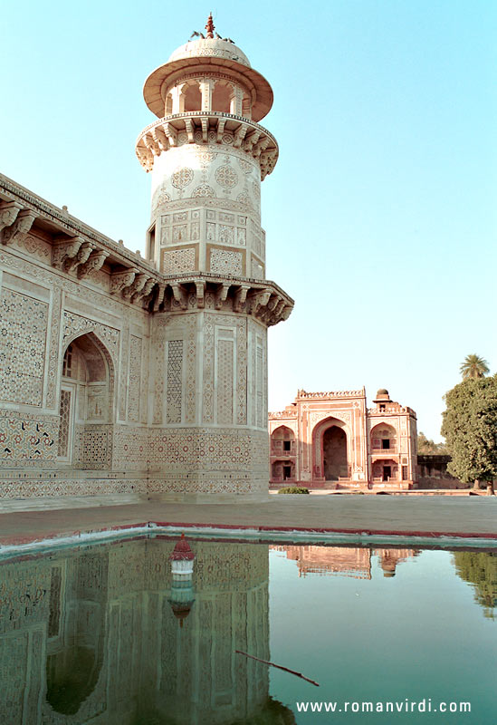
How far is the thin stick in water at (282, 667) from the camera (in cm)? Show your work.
Opposite edges: (236, 649), (319, 684)
True size ≈ 39.5 cm
Size in the image = √((319 - 236)² + (684 - 649)²) = 90 px
Focal length ≈ 560 px
Distance = focal length · true size / size in the image = 560 · 39.5 / 90 = 245.8 cm
